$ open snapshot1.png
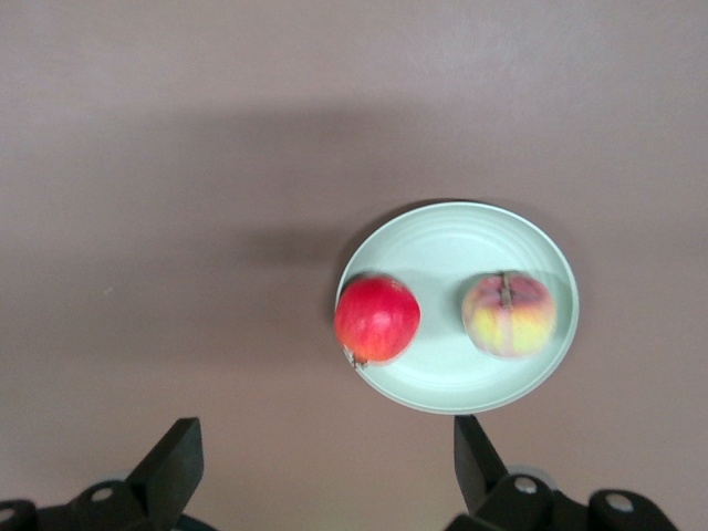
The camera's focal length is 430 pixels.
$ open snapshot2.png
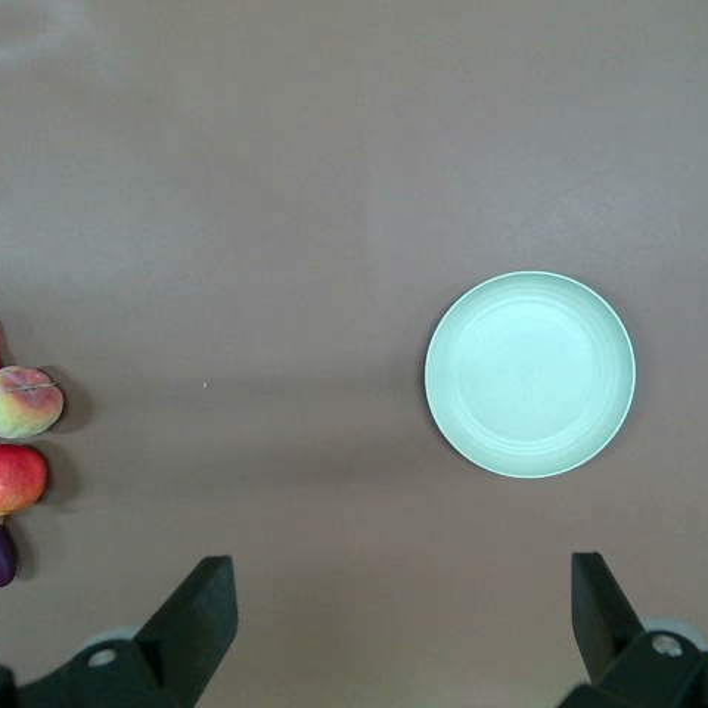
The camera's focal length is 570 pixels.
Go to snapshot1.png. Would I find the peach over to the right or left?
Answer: right
